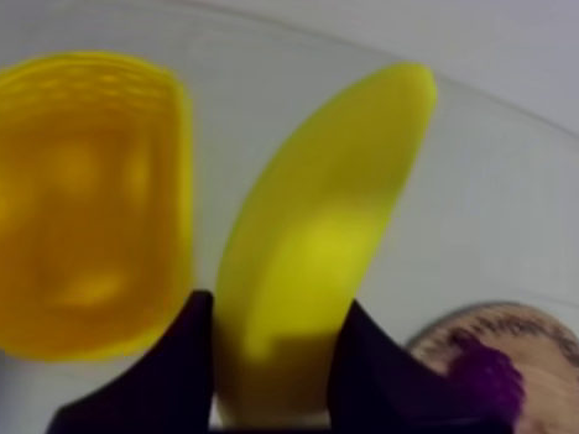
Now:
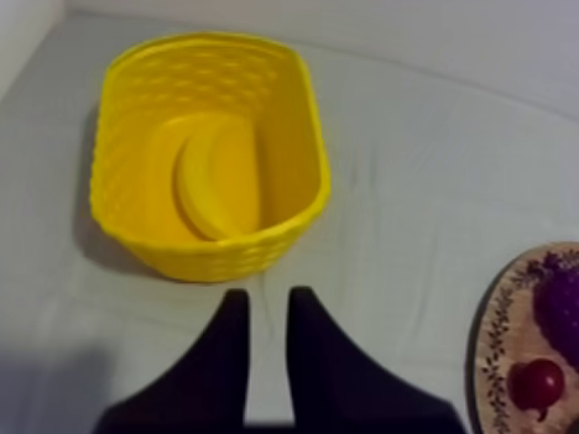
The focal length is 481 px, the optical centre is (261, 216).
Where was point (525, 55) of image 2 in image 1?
[518, 60]
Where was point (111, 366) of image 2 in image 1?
[1, 403]
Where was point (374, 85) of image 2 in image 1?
[314, 75]
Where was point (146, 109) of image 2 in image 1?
[22, 126]
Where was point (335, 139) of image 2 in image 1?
[249, 152]
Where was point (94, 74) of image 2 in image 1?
out of view
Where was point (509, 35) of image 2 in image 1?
[501, 36]
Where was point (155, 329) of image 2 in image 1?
[38, 371]
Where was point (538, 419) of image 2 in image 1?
out of view
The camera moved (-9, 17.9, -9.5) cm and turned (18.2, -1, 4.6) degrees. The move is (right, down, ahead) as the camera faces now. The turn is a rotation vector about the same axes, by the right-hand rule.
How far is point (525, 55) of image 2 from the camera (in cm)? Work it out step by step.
Match in image 1: (518, 60)
Lens distortion: too large to triangulate
Depth by eye ≈ 55.7 cm
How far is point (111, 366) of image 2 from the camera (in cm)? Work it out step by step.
Match in image 1: (1, 403)
Lens distortion: too large to triangulate
Depth by eye ≈ 41.4 cm
